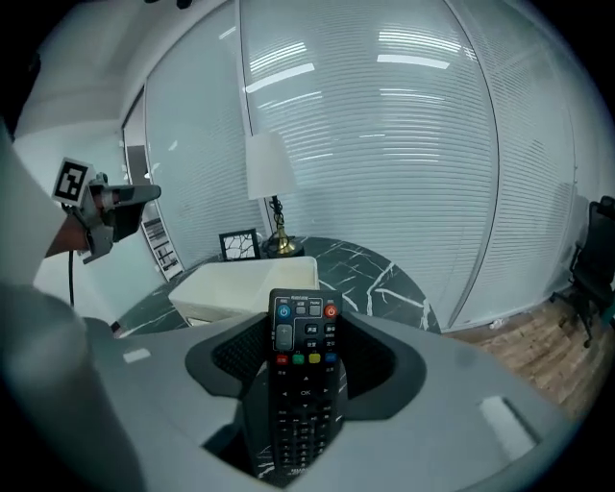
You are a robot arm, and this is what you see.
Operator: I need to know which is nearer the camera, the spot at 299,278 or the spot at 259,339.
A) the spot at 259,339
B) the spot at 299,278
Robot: A)
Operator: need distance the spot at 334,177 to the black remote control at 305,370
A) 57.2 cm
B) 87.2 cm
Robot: A)
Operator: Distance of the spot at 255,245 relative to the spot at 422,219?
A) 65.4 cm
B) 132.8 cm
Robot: A)
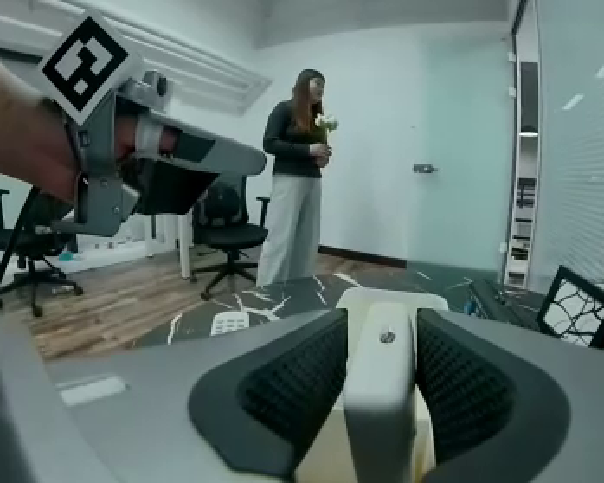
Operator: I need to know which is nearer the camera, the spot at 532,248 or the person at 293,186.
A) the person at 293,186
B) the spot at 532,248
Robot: B)
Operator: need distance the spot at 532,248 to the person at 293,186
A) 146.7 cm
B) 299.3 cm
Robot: A)
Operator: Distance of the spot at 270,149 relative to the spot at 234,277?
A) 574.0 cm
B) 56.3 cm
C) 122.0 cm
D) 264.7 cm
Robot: C)
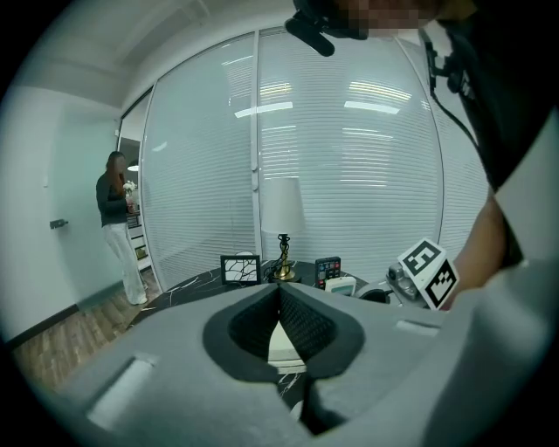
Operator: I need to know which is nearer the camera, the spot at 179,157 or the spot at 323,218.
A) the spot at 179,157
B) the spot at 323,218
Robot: B)
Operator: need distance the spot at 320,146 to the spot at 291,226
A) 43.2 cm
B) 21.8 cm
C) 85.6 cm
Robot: A)
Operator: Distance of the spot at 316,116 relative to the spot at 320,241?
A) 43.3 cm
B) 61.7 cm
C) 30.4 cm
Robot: B)
